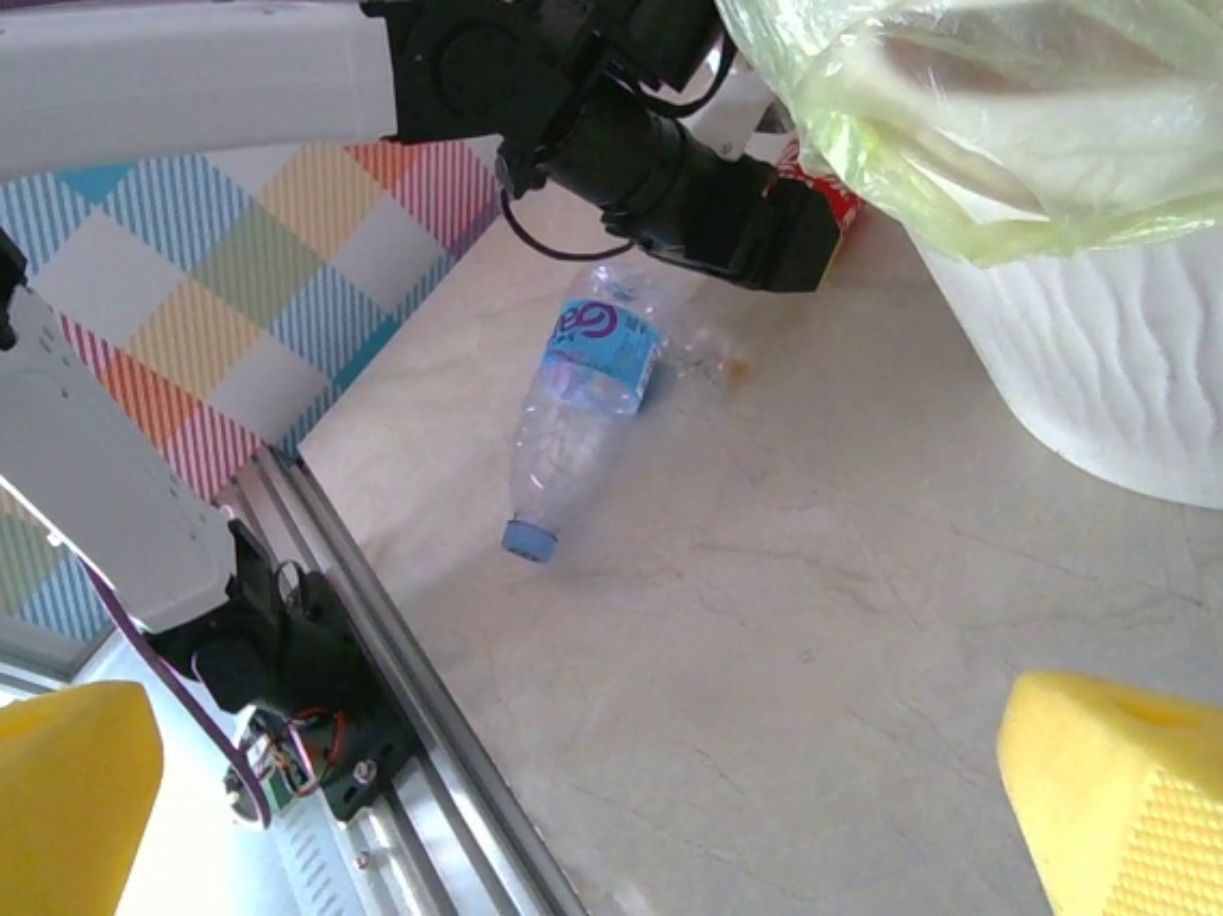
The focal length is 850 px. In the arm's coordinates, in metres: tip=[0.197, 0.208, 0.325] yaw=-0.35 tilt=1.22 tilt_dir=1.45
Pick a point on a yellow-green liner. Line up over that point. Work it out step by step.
Yellow-green liner: at (1004, 56)
Where the gripper would land: below the picture
Offset right in the picture ≈ 0.079 m
Offset up in the picture ≈ 0.129 m
Picture right, in the arm's axes = (cos(yaw), sin(yaw)) = (cos(-0.35), sin(-0.35)) = (0.939, -0.343)
Picture up, in the arm's axes = (-sin(yaw), cos(yaw)) = (0.343, 0.939)
Move = offset right × picture right + offset up × picture up = 0.079 × (0.939, -0.343) + 0.129 × (0.343, 0.939) = (0.118, 0.094) m
Goal = tip + move = (0.197, 0.208) + (0.118, 0.094) = (0.315, 0.302) m
Length of the move = √(0.118² + 0.094²) = 0.151 m
Lined up to begin with (within 0.02 m)? 0.151 ≥ 0.02, so no
